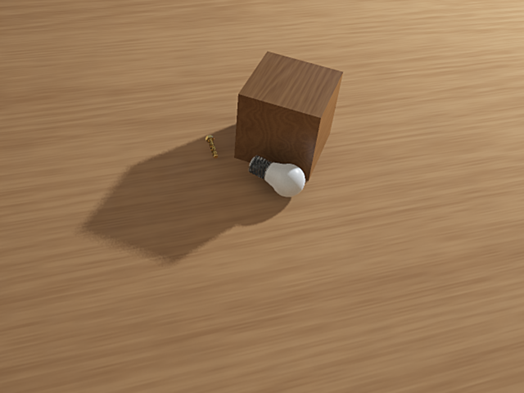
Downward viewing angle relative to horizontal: 46 degrees
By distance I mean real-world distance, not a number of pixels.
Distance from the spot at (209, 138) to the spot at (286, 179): 0.068 m
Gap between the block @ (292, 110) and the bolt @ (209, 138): 0.011 m
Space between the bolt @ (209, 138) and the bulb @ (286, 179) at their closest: 0.025 m
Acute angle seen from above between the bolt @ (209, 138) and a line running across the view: 74 degrees
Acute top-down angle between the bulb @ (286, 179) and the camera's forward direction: 64 degrees
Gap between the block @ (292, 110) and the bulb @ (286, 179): 0.004 m
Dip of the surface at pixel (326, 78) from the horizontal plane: 0 degrees
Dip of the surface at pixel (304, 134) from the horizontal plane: 90 degrees
